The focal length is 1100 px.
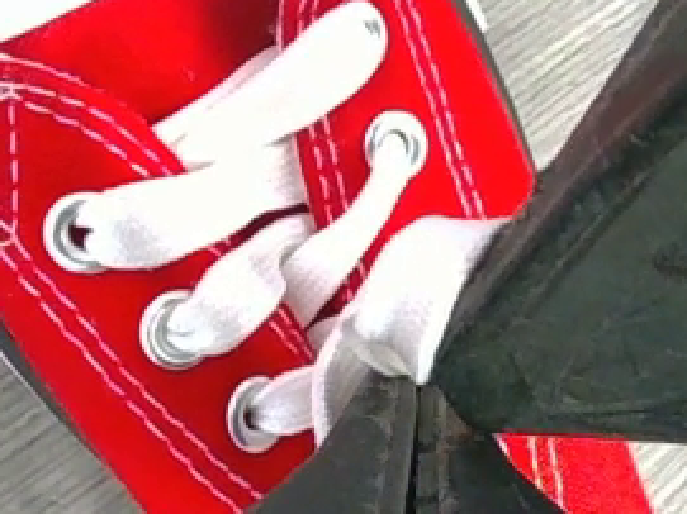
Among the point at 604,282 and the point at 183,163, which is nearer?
the point at 604,282

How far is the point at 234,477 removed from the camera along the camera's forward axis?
0.465ft

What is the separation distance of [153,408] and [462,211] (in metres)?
0.052

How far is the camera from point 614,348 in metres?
0.100

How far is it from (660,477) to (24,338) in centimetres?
14.9

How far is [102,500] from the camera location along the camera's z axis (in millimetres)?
185

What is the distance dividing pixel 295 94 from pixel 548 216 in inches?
2.30

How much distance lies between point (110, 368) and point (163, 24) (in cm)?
4.3

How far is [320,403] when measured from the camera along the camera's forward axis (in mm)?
137

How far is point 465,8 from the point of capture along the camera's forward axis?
0.546 ft

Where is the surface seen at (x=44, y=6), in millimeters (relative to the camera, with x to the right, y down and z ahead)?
(-34, -29, 129)

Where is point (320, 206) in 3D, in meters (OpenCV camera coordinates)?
(-0.003, -0.007, 0.148)

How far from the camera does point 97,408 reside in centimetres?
14.1

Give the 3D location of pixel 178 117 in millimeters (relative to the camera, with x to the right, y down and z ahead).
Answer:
(-20, -18, 141)

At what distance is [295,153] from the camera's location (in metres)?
0.147

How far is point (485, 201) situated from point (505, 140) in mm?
13

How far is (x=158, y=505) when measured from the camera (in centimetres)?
14.6

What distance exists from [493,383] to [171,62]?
0.198ft

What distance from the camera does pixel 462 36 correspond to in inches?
6.46

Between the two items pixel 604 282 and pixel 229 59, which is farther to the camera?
pixel 229 59
